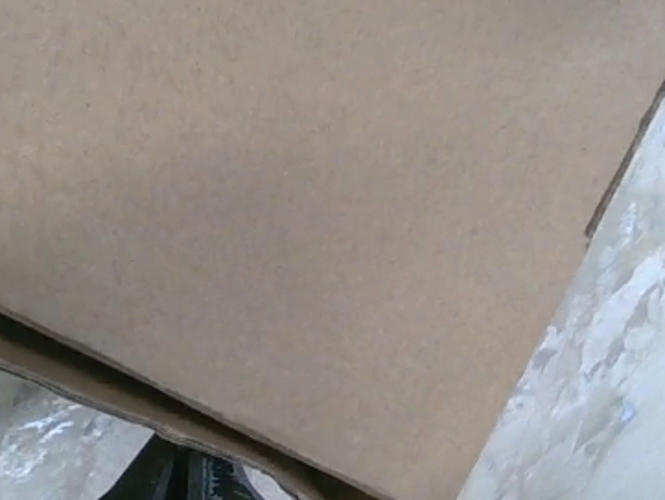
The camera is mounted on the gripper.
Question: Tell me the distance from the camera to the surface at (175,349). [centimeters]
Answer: 10.6 centimeters

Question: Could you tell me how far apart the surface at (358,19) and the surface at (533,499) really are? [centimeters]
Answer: 21.1 centimeters

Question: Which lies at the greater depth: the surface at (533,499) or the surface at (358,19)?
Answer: the surface at (533,499)

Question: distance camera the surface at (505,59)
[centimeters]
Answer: 13.3 centimeters

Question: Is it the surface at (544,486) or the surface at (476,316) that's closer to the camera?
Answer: the surface at (476,316)

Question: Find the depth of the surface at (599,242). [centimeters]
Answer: 26.9 centimeters

